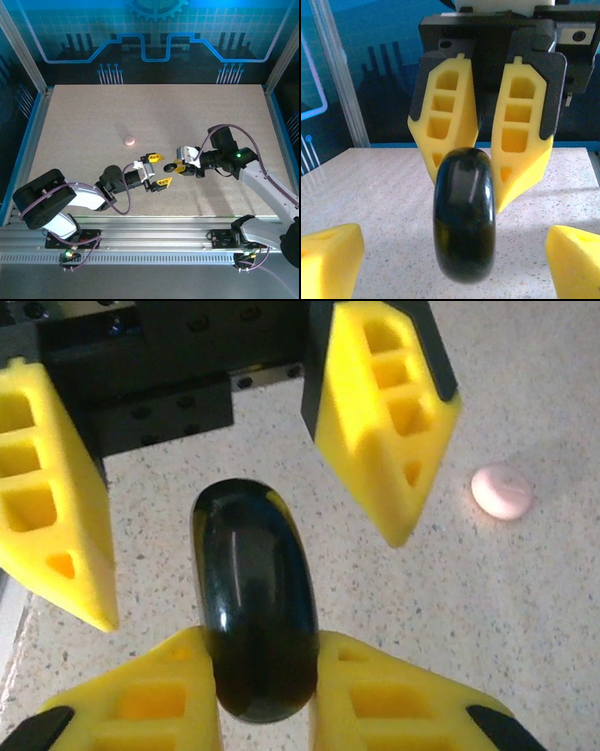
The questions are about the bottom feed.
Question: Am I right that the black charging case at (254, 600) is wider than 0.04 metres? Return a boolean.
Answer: False

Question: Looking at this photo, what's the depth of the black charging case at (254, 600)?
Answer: 0.074 metres

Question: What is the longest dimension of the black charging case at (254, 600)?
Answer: 0.045 metres

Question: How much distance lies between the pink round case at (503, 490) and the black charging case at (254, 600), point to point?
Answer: 0.341 metres

